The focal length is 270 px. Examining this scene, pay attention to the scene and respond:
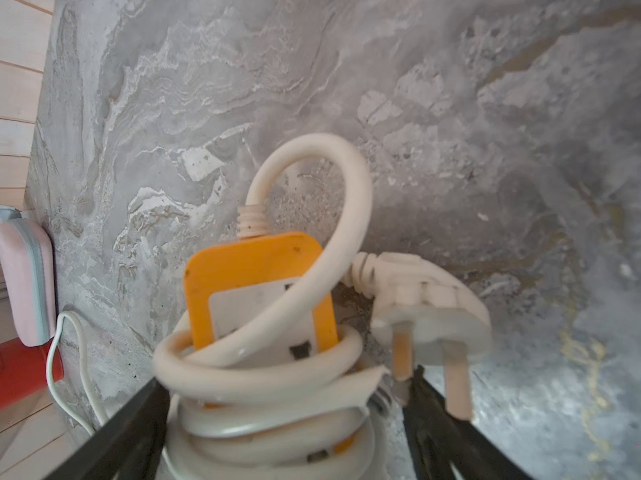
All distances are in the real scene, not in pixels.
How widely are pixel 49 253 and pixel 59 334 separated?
13.0 cm

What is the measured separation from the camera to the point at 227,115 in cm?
14.7

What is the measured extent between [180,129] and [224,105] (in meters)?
0.044

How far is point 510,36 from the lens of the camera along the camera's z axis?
3.57 inches

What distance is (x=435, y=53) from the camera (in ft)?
0.327

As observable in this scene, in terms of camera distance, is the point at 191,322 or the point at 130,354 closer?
the point at 191,322

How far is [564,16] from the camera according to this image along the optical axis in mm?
85

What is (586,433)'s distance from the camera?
0.102 metres

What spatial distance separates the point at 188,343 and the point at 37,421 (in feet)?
2.554

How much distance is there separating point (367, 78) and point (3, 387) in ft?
1.953

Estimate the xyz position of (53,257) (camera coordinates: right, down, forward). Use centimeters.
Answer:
(-37.2, 2.3, 33.0)

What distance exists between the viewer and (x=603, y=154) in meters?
0.087

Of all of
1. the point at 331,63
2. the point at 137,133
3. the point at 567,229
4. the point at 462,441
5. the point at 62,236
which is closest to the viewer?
the point at 462,441

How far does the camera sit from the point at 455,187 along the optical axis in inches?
4.13

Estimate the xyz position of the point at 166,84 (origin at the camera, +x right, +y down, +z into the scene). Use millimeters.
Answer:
(-102, -96, 165)

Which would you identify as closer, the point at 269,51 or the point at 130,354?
the point at 269,51

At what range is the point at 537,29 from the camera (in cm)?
8.8
